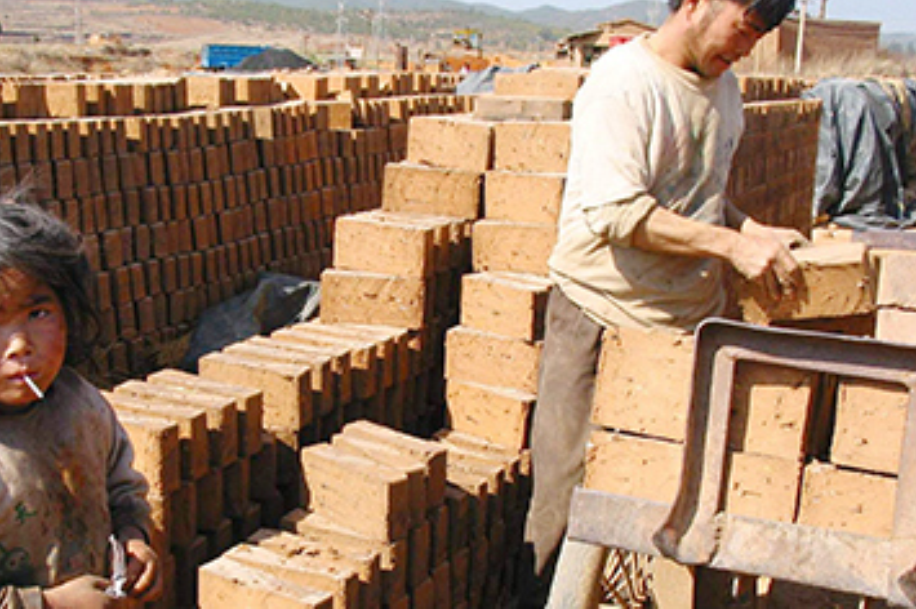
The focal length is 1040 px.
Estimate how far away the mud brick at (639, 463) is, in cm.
284.6
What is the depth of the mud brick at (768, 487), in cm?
262.1
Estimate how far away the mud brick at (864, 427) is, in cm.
251.2
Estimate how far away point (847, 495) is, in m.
2.551
